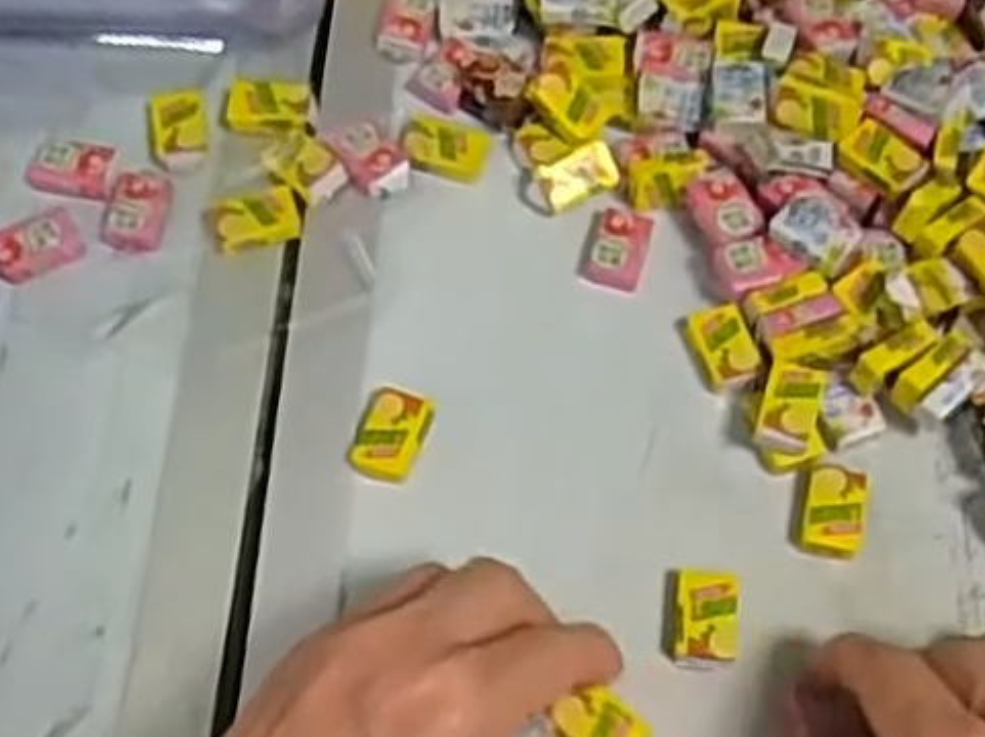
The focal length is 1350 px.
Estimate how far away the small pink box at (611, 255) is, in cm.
43.2
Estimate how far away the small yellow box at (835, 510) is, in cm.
39.2
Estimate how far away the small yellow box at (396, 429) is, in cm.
39.8
